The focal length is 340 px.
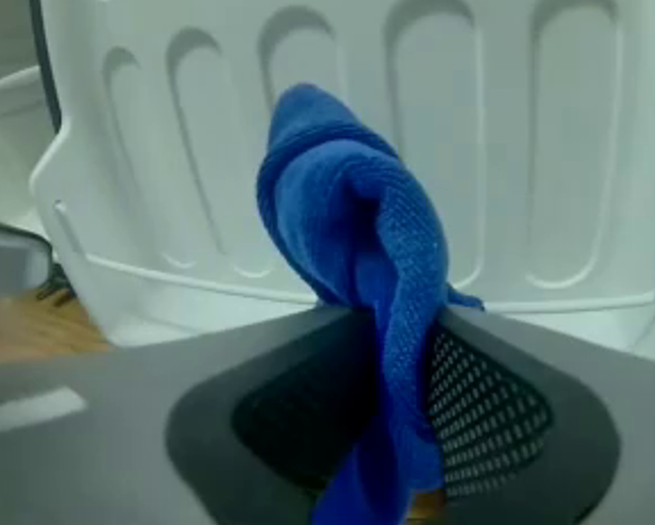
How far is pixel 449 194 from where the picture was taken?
0.15m

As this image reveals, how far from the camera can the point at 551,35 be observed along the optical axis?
0.09 m

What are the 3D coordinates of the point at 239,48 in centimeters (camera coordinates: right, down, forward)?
(-4.6, -9.6, 14.1)

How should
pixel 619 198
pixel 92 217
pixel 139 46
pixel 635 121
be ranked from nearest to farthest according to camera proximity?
pixel 635 121, pixel 619 198, pixel 139 46, pixel 92 217

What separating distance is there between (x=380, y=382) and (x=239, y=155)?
0.13 m

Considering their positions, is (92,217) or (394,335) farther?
(92,217)

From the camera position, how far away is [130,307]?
0.25 meters

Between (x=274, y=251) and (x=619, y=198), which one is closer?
(x=619, y=198)

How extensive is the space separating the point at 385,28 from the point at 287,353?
121 millimetres

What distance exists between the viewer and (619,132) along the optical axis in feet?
0.35

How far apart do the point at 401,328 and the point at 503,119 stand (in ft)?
0.31

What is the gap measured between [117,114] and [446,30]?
0.20 meters

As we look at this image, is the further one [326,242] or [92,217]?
[92,217]

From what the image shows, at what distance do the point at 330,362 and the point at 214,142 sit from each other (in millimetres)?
139

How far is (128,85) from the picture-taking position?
179 mm

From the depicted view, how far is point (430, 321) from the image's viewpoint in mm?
99

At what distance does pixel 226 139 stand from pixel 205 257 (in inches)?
3.68

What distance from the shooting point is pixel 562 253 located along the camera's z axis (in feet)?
0.50

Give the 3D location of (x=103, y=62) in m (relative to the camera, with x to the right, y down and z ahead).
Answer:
(-0.145, -0.108, 0.176)

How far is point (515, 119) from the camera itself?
0.12 m

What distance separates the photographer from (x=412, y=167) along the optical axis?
0.15 metres

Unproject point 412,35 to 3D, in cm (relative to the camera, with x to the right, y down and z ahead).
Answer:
(3.2, -8.9, 11.2)

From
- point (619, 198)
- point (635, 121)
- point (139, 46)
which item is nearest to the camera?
point (635, 121)
